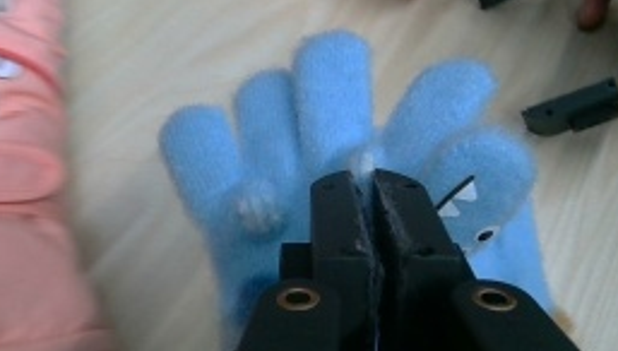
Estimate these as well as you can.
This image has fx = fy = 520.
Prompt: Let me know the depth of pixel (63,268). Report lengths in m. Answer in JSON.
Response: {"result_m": 0.151}

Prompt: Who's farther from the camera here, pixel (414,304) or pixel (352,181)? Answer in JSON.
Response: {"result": "pixel (352,181)"}

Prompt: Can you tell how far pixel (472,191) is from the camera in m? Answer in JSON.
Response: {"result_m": 0.123}

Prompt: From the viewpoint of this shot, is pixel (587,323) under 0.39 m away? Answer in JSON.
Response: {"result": true}

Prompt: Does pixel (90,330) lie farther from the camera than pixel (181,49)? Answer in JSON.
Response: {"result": false}

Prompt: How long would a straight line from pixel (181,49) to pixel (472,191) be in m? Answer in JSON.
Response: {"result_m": 0.156}

